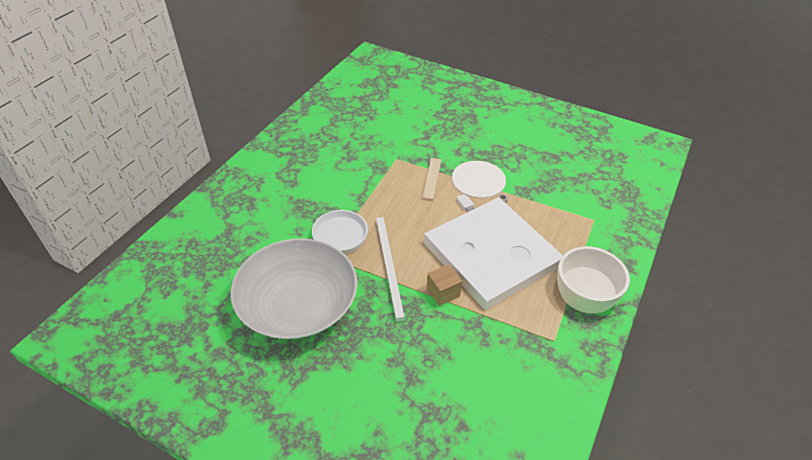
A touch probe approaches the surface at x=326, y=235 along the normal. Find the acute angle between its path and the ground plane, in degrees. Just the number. 90
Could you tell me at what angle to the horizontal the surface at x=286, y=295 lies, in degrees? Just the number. 0
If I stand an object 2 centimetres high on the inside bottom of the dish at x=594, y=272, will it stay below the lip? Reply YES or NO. YES
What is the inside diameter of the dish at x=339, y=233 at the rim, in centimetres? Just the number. 8
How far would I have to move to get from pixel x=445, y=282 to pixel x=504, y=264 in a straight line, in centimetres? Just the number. 10
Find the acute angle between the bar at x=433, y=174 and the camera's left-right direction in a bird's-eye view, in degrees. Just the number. 80
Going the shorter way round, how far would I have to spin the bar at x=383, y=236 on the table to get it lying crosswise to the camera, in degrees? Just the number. 80
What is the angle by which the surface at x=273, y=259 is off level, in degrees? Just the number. 53
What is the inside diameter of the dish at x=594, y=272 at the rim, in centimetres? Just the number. 9
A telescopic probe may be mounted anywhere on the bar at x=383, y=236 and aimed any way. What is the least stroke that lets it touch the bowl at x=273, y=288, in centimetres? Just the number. 6
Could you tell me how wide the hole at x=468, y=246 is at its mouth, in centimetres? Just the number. 2
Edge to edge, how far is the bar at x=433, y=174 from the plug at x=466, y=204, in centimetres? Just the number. 4
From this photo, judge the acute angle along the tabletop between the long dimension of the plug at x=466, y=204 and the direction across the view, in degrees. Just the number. 62
